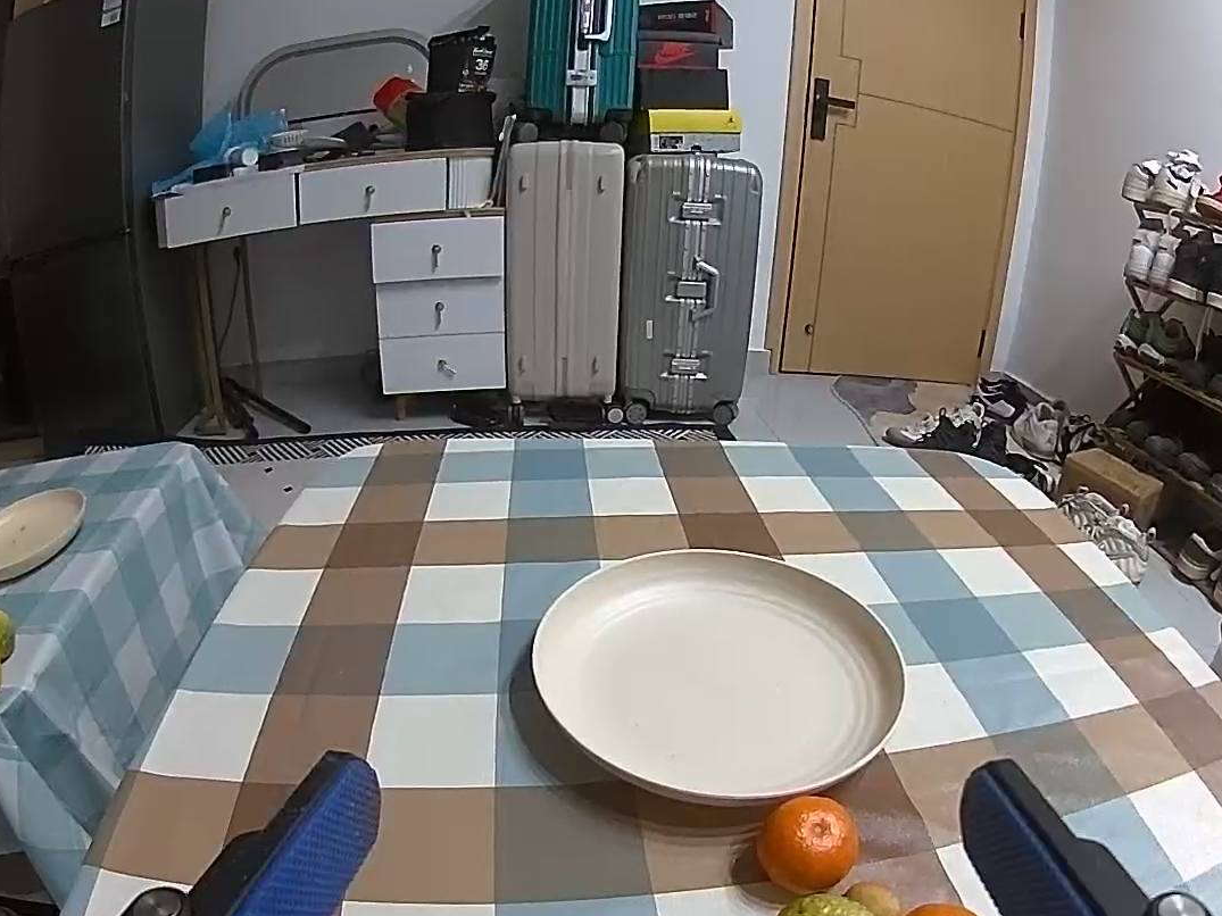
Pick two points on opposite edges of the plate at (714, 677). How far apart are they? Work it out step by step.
True size ~ 19.4 cm
Edges: (534, 677), (904, 677)
Size in pixels = 904 - 534 = 370 px
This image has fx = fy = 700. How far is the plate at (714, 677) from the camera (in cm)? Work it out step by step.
Distance = focal length * true size / size in pixels = 700 * 19.4 / 370 = 36.7 cm
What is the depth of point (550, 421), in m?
1.834
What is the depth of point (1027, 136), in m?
2.000
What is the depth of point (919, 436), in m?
1.830
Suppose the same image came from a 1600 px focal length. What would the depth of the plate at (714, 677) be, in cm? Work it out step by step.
Distance = focal length * true size / size in pixels = 1600 * 19.4 / 370 = 83.9 cm
